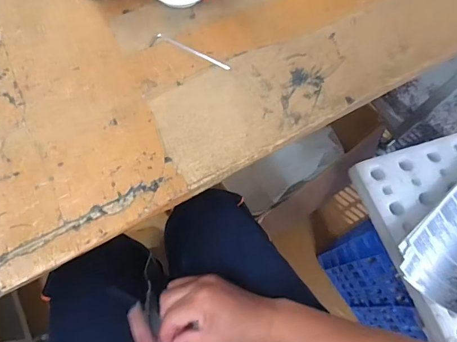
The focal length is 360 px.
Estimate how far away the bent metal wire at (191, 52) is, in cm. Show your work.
Opposite edges: (151, 40), (230, 66)
Actual size ≈ 8.2 cm
Size in pixels = √((230 − 151)² + (66 − 40)²) = 83 px
Depth = focal length × actual size / size in pixels = 360 × 8.2 / 83 = 35.6 cm
